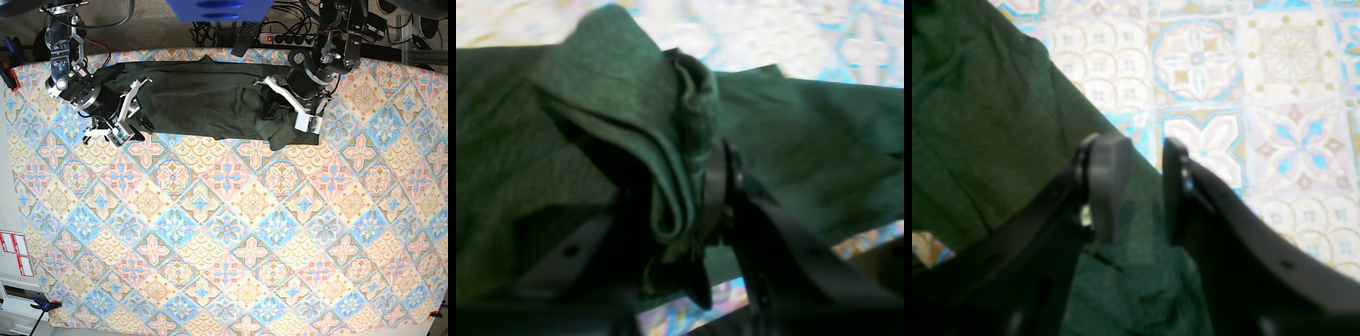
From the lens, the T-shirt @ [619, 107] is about 0.092 metres away.
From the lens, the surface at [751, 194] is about 0.087 metres away.
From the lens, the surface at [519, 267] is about 0.140 metres away.
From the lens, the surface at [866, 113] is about 0.251 metres away.
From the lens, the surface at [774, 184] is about 0.209 metres away.
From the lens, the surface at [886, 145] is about 0.258 metres away.
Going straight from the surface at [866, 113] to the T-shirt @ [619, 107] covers 0.272 metres.
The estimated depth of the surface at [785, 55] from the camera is 0.236 metres.
